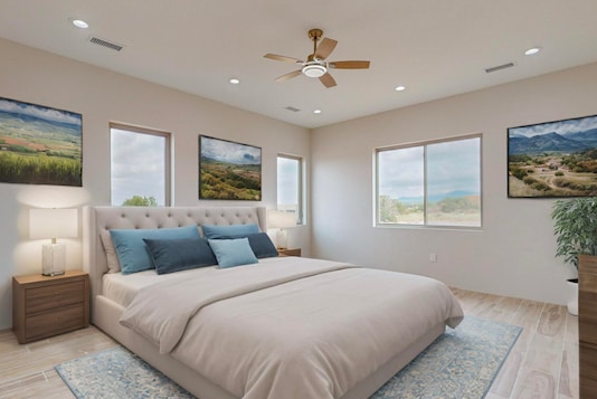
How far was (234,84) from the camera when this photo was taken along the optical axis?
4155 mm

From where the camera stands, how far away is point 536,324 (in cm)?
301

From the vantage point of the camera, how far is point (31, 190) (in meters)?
3.35

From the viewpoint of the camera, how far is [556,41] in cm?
293

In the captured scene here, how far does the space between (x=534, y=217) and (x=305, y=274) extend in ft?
9.94

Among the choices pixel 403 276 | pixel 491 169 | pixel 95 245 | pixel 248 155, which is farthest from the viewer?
pixel 248 155

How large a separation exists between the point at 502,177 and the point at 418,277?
7.37 ft

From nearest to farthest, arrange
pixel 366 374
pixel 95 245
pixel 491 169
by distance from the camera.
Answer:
1. pixel 366 374
2. pixel 95 245
3. pixel 491 169

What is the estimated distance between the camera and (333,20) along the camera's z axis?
8.83 ft

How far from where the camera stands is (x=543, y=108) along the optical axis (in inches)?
145

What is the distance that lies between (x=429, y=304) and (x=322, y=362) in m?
1.30

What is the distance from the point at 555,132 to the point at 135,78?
5090 mm

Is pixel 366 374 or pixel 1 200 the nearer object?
pixel 366 374

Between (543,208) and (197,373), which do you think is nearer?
(197,373)

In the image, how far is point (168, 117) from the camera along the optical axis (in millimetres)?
4333

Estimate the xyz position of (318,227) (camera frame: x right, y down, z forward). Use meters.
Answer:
(0.40, 0.55, 6.20)

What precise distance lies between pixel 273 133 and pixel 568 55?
411 centimetres

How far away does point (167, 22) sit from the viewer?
285 cm

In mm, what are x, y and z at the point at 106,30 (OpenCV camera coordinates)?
(-1690, -1497, 2993)

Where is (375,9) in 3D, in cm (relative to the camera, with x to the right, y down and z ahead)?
(62, -151, 253)

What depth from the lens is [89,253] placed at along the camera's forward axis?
3343mm

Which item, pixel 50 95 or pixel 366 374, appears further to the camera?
pixel 50 95

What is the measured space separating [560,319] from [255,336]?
337 centimetres
